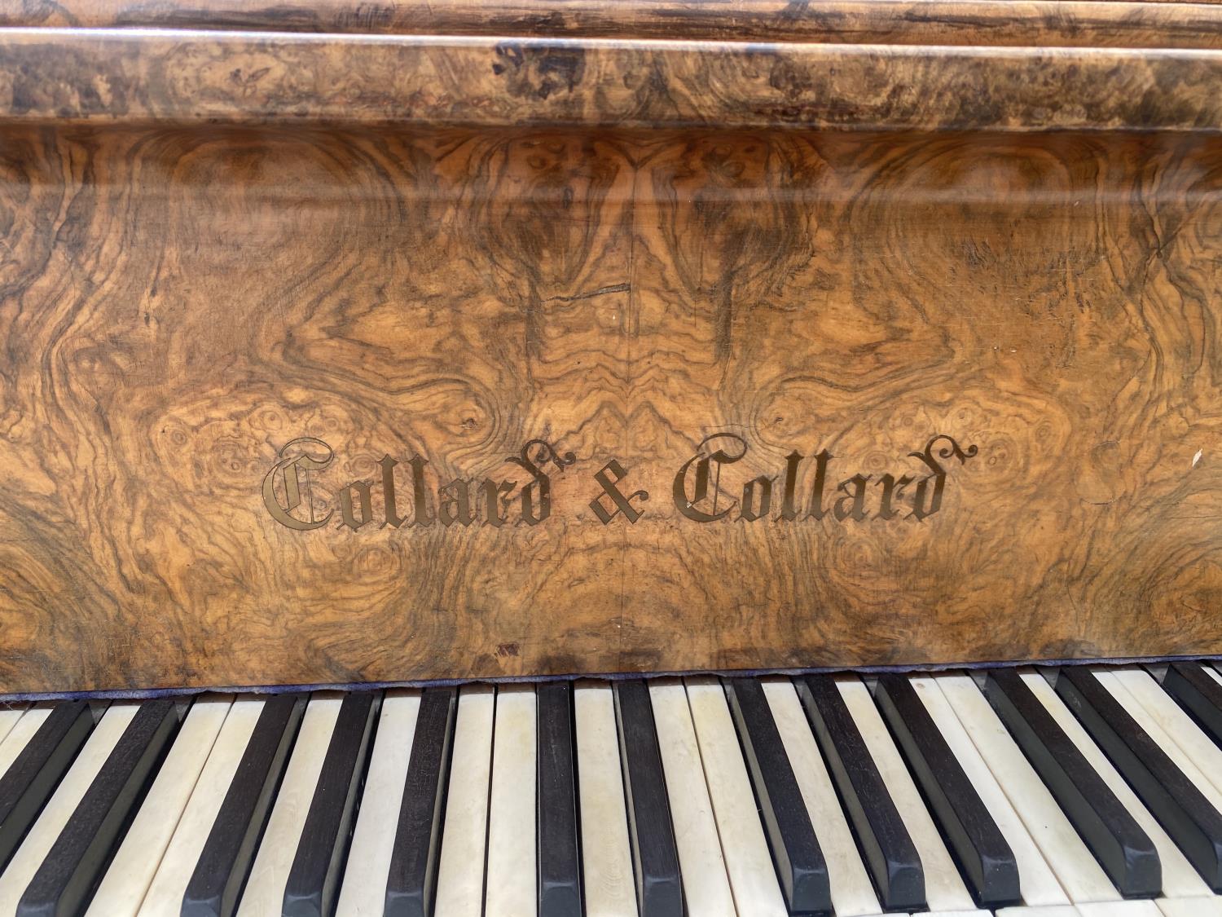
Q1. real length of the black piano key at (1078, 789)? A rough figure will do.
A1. 0.09 m

